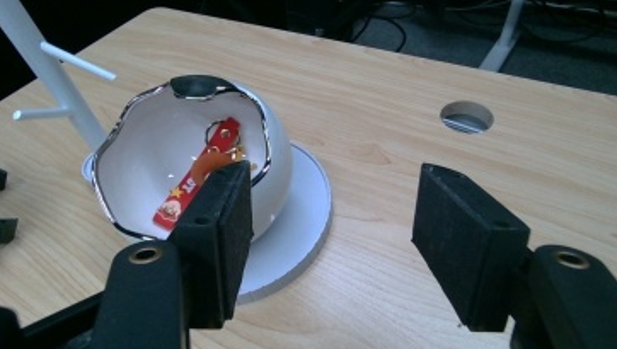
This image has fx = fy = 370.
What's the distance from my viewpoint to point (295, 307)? 10.2 in
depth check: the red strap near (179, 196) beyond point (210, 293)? yes
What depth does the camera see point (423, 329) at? 9.5 in
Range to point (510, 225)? 2.8 in
